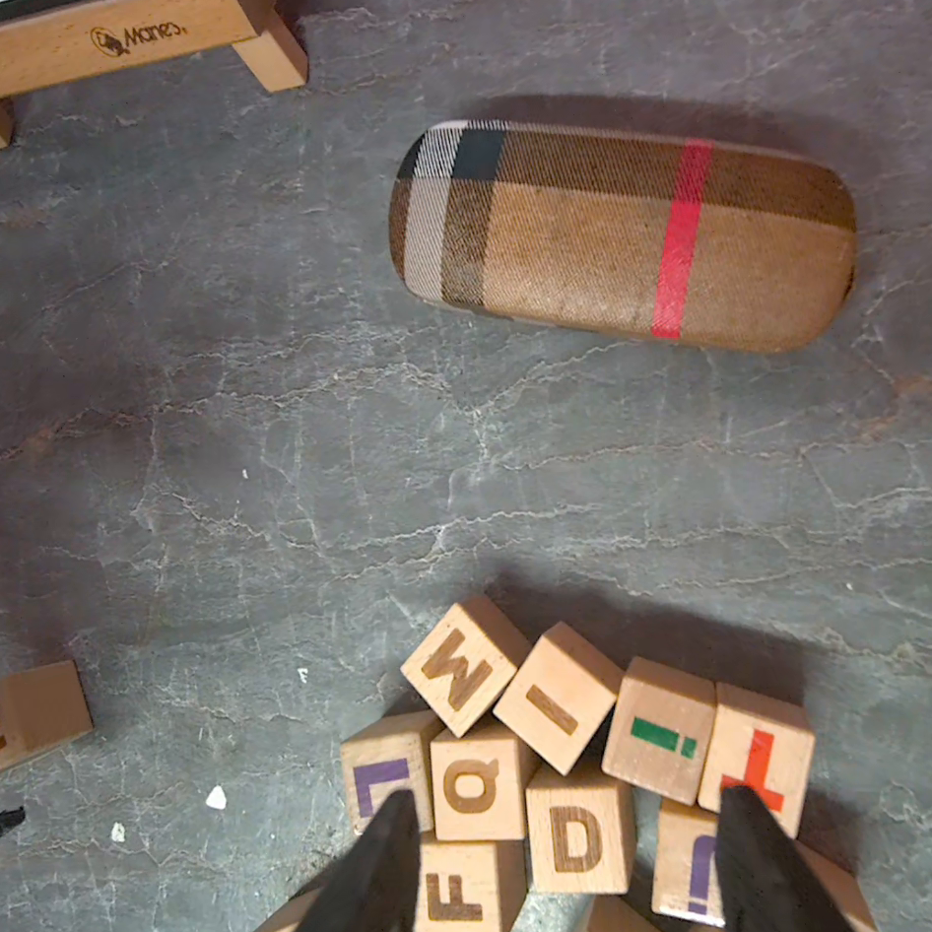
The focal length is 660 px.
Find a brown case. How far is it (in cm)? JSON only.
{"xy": [622, 233], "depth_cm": 21.4}
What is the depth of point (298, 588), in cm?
27.0
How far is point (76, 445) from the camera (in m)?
0.299
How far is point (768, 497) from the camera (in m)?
0.234
